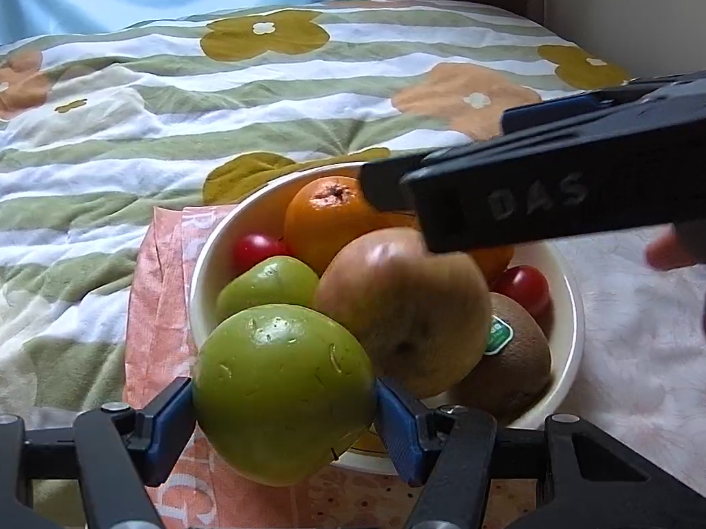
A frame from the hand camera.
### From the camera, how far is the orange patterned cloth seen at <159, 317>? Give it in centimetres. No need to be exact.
27 centimetres

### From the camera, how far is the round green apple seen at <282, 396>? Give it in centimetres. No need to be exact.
12 centimetres

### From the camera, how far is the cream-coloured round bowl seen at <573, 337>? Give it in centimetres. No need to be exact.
22 centimetres

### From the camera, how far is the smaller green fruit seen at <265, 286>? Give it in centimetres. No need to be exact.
22 centimetres

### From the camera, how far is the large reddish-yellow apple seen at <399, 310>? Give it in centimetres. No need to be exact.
16 centimetres

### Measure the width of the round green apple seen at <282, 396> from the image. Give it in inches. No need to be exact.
2 inches

